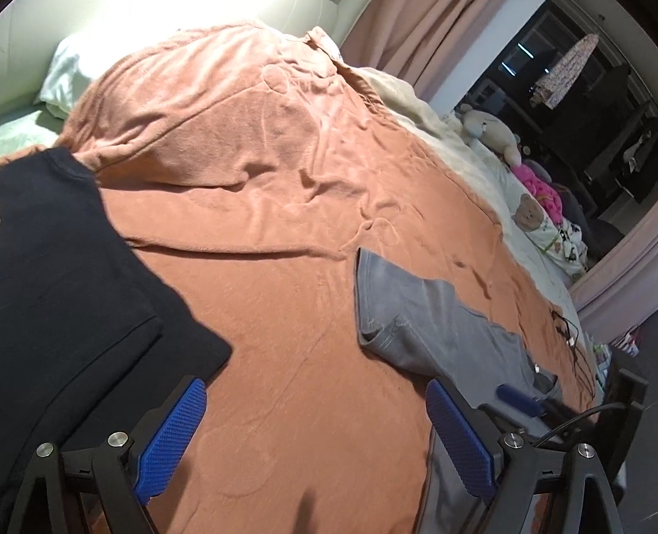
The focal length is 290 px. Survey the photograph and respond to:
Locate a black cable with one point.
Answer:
[569,332]

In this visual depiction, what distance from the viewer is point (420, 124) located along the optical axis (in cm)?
83.5

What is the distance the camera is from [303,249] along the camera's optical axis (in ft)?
1.07

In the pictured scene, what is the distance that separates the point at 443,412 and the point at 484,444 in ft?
0.09

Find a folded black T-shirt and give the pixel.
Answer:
[25, 299]

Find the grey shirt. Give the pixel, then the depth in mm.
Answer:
(478, 341), 411 mm

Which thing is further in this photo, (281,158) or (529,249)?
(529,249)

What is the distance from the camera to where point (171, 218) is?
26.3 cm

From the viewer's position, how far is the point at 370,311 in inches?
12.58

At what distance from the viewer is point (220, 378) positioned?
0.637 feet

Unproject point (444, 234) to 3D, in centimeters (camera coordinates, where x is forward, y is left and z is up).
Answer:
(54.5, -22.7, 6.7)

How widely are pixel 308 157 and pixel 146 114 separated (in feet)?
0.76

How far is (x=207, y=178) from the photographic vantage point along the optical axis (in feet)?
1.00

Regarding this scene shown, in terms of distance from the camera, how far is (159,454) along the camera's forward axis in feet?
0.20

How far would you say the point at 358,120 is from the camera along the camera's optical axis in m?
0.58

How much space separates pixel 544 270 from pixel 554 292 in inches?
6.16

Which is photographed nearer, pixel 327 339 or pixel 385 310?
pixel 327 339

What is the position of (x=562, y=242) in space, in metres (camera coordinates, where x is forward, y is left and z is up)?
(1.270, -1.330, 0.177)

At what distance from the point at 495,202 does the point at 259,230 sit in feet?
2.60

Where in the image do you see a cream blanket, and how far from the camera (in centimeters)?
(454,156), 80.0 centimeters
